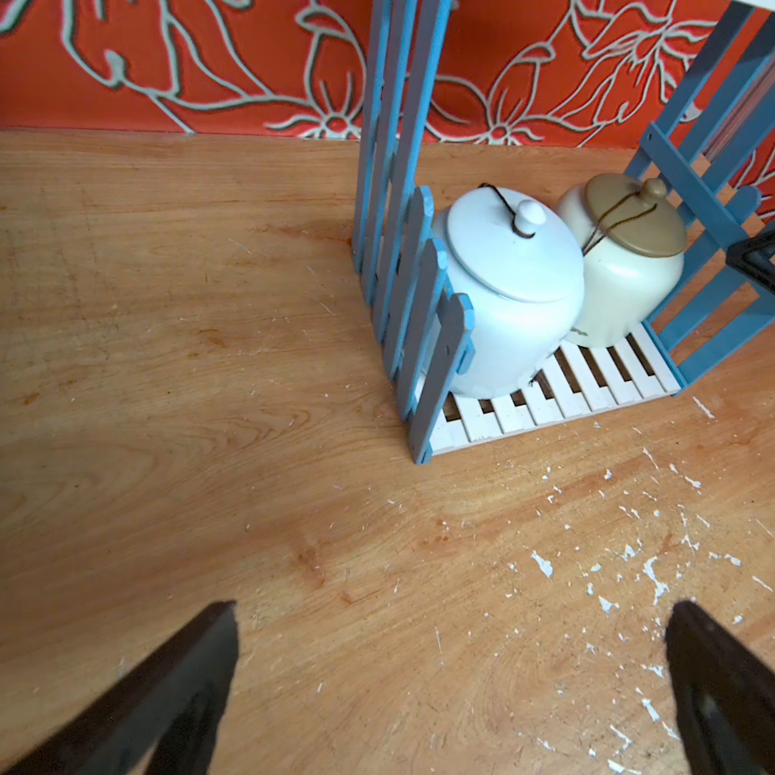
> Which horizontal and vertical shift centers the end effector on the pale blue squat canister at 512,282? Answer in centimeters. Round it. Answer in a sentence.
4 cm to the right and 1 cm up should do it.
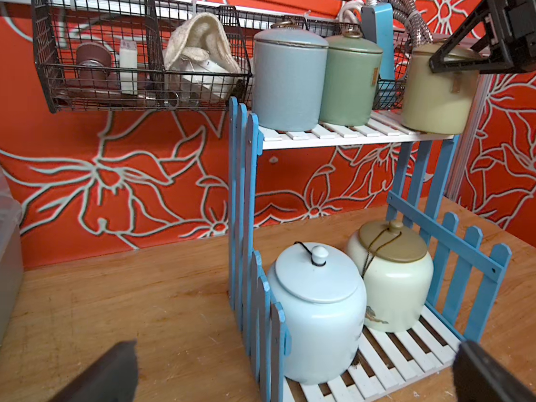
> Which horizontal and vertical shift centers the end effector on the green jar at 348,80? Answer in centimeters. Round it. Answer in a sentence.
6 cm to the right and 1 cm up should do it.
